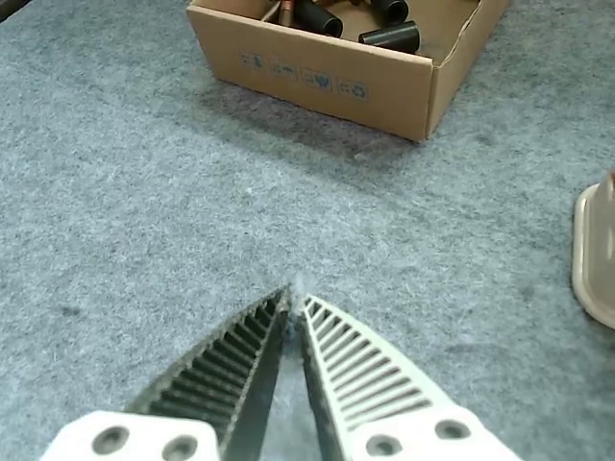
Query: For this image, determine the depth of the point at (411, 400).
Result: 3.4 inches.
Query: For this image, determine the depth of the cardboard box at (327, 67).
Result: 8.9 inches.
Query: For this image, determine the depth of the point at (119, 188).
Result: 10.0 inches.
